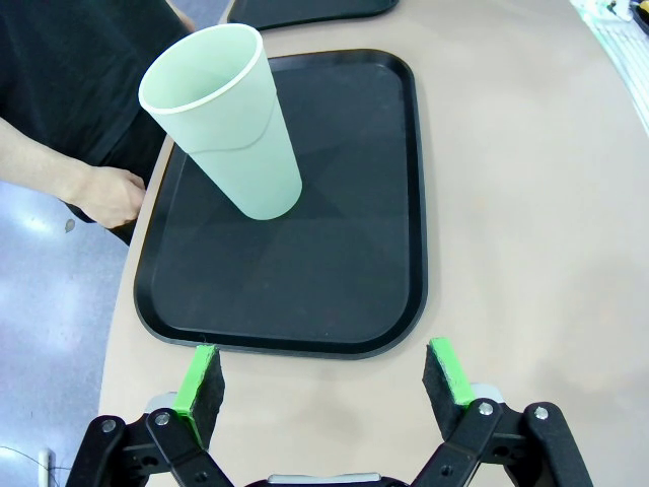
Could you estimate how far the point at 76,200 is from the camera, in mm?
Around 430 mm.
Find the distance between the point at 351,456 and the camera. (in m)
Looks like 0.248 m.
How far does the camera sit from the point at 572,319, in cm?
25.4 cm or so.
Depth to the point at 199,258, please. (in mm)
Roughly 333 mm from the viewpoint.
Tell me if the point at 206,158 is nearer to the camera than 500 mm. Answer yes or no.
Yes
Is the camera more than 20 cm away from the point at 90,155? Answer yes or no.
Yes
